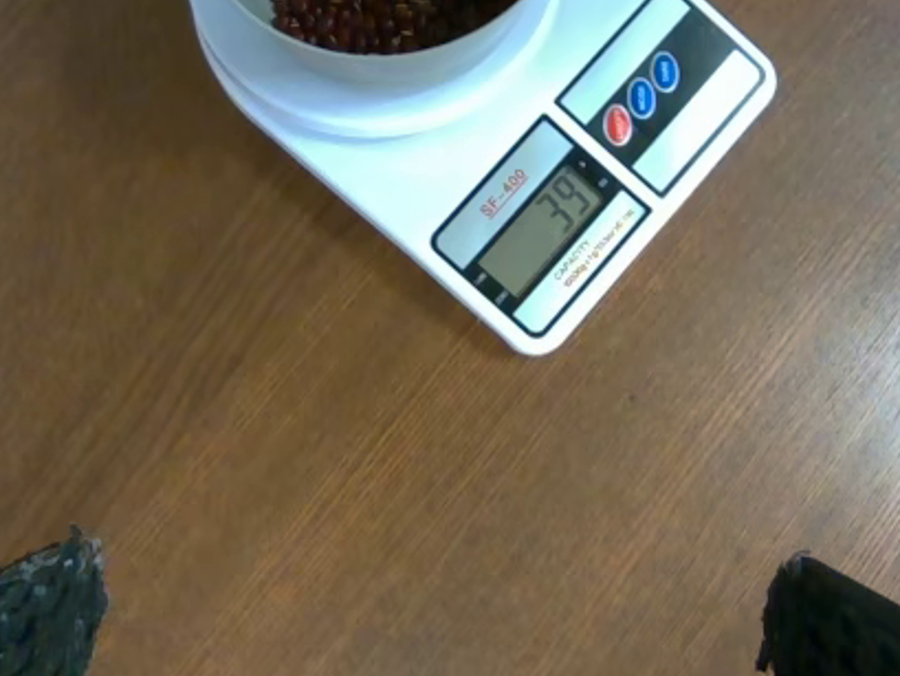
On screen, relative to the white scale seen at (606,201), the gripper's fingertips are lower.
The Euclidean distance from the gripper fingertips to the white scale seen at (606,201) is 0.209 m.
